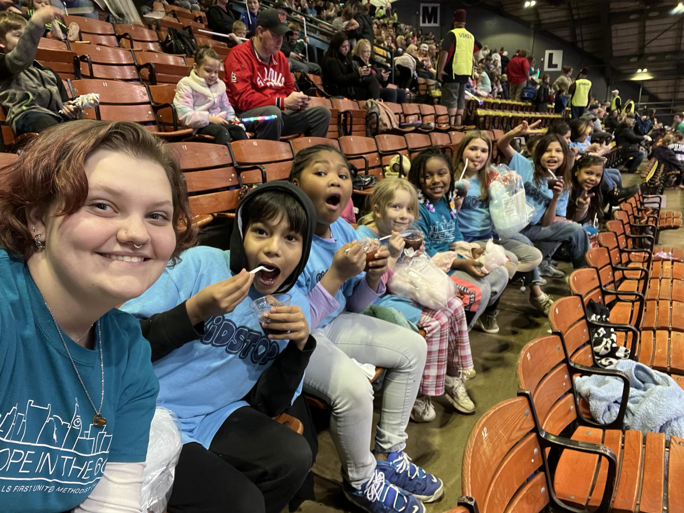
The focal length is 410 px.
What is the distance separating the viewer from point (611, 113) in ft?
38.3

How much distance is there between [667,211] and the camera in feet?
18.9

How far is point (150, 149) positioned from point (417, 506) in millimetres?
1542

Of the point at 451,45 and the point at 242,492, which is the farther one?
the point at 451,45

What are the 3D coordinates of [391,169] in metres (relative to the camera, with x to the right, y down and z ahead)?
(0.46, -0.82, 3.84)

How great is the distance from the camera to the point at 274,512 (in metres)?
1.19

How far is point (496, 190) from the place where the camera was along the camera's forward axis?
2947 mm

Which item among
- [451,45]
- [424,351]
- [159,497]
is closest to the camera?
[159,497]

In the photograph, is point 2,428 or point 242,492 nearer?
point 2,428

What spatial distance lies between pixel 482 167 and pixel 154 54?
157 inches

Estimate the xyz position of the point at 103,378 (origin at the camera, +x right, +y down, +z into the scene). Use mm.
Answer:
(-446, 228, 764)

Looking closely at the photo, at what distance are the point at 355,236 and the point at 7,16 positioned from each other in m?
2.85

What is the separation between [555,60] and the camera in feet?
64.8

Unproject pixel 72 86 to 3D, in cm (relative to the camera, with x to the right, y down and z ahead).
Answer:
(-210, -132, 319)

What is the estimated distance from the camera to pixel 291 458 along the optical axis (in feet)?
3.78

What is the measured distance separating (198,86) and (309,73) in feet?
10.2

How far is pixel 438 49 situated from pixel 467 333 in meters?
14.6

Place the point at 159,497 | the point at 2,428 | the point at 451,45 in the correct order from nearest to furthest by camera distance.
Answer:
1. the point at 2,428
2. the point at 159,497
3. the point at 451,45

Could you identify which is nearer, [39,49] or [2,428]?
[2,428]

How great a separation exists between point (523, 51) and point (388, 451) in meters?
13.5

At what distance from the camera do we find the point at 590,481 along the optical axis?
1361mm

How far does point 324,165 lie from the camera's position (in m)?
1.75

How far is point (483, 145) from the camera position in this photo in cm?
296
